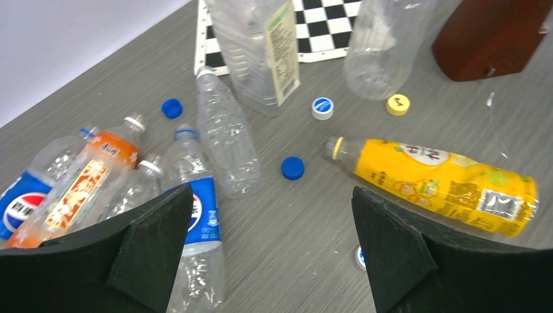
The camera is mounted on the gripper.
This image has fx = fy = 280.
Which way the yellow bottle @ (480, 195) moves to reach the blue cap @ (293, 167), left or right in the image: left.
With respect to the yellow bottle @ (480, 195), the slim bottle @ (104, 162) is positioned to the left in the frame.
